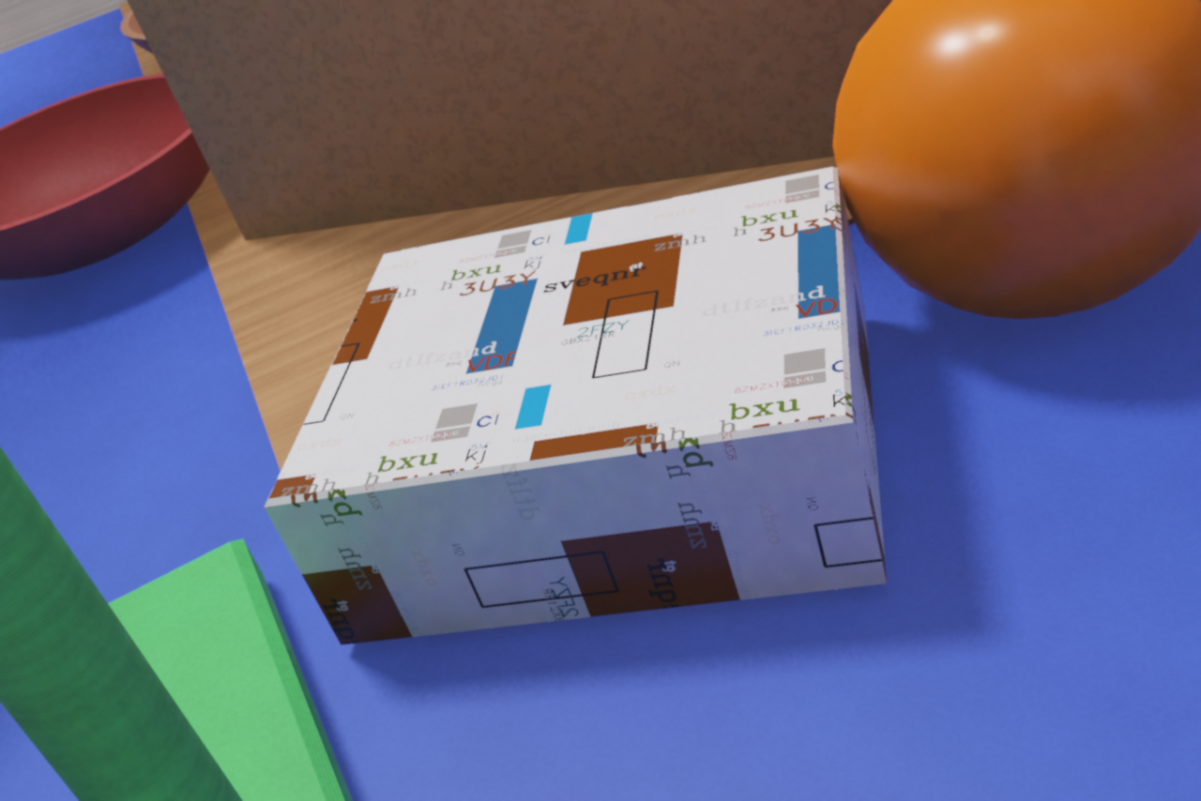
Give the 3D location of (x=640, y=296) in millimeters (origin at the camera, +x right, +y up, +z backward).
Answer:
(6, 17, -213)

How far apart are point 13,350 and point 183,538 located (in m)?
0.123

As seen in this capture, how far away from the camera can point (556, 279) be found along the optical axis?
0.225m

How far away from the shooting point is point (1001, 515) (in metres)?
0.198

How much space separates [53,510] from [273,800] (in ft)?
0.407

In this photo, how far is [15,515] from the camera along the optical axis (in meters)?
0.122

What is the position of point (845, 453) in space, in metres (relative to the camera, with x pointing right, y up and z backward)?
(0.033, -0.007, -0.177)

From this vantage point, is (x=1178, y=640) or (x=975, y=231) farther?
(x=975, y=231)

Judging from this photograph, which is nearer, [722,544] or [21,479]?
[21,479]

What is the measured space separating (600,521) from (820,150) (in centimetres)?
14.3

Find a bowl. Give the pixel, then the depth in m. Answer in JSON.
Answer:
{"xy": [85, 160], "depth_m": 0.414}

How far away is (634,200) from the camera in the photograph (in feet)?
1.022

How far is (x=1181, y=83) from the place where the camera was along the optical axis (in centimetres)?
19.7

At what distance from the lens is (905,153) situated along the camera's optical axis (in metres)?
0.208

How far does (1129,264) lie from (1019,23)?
0.042 metres

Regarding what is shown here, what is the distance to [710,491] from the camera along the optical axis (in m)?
0.184

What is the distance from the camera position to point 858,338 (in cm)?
21.6

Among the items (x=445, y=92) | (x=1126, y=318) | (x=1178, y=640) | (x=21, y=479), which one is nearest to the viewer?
(x=21, y=479)
